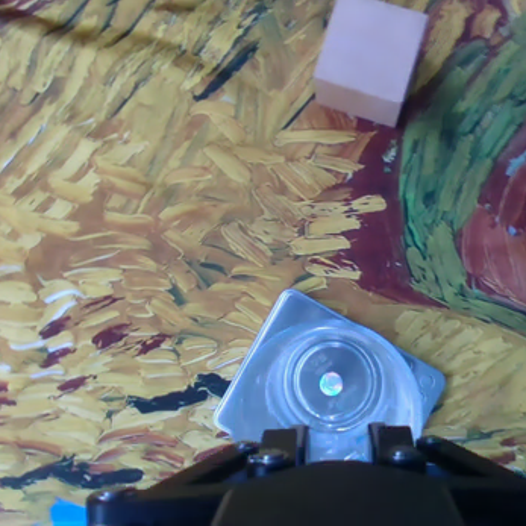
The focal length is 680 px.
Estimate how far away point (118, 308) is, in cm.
47.4
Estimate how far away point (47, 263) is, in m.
0.477
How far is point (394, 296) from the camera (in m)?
0.474
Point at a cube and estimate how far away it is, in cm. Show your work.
Location: (376, 31)
Edges: (323, 44), (412, 71)
Apparent span = √((412 − 323)² + (71 − 44)²) = 93 px
Actual span ≈ 5.8 cm
Depth = focal length × actual span / apparent span = 680 × 5.8 / 93 = 42.4 cm
